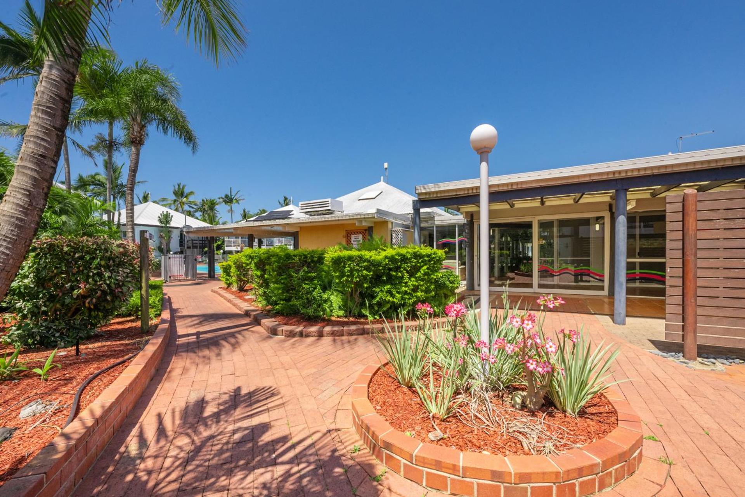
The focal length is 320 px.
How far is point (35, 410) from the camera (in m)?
2.643
